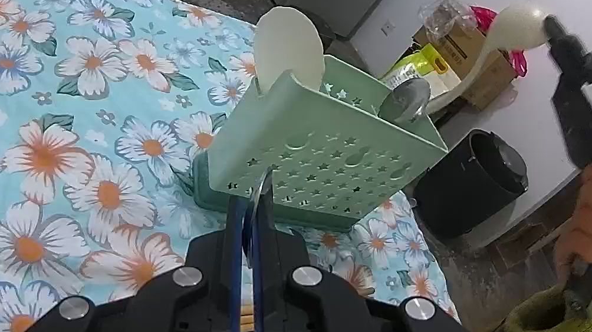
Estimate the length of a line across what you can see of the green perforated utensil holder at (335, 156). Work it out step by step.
Real span ~ 13.7 cm
Edges: (290, 205), (374, 79)
Span in the image = sqrt((374 - 290)**2 + (205 - 79)**2) = 151 px
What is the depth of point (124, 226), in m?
0.232
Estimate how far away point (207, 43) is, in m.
0.444
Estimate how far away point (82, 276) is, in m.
0.192
